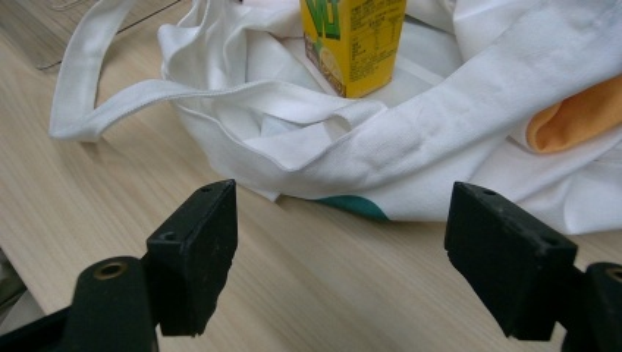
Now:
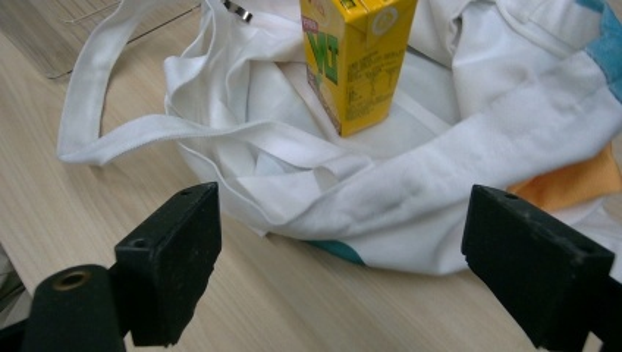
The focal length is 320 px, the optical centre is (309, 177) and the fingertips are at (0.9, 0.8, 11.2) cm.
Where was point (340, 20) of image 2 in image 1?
out of view
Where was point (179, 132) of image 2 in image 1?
[179, 92]
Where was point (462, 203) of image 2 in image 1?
[485, 139]
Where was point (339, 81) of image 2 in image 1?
[342, 34]
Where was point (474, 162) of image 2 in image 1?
[493, 93]
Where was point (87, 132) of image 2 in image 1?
[80, 113]
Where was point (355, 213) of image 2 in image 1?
[373, 159]
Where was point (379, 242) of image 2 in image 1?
[399, 191]
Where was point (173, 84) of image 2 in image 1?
[170, 50]
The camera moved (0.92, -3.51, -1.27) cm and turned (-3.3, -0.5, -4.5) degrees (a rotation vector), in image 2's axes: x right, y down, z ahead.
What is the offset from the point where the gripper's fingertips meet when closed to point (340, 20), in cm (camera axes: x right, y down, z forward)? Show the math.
In image 1: out of view, so can't triangulate
Depth by eye ≈ 15.4 cm
Right of the camera = (x - centre x) · depth / focal length = (340 - 309) · 15.4 / 320 = 1.5 cm
Down from the camera = (y - centre y) · depth / focal length = (20 - 177) · 15.4 / 320 = -7.6 cm
From the fingertips = (right, down, depth) - fingertips = (1.5, -7.6, 15.4) - (0.9, 0.8, 11.2) = (0.6, -8.4, 4.2) cm
Between the fingers? no
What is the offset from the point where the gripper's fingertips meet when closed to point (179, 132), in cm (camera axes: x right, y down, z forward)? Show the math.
In image 1: (179, 92)
Lens distortion: small
Without the rotation = (179, 92) rotated by (3.3, 0.5, 4.5) degrees = (188, 62)
Shift in y = 62 - 132 = -70 px
Pixels from centre = 62 - 177 = -115 px
Depth = (focal length · move down - pixels from centre · move ahead) / shift = (320 · (-3.51) - (-115) · (-1.27)) / (-70) = (-1123.2 - 146.05) / (-70) = -1269.25 / (-70) = 18.1 cm
Right of the camera = (x - centre x) · depth / focal length = (179 - 309) · 18.1 / 320 = -7.4 cm
Down from the camera = (y - centre y) · depth / focal length = (132 - 177) · 18.1 / 320 = -2.5 cm
From the fingertips = (right, down, depth) - fingertips = (-7.4, -2.5, 18.1) - (0.9, 0.8, 11.2) = (-8.3, -3.3, 6.9) cm
Between the fingers? no
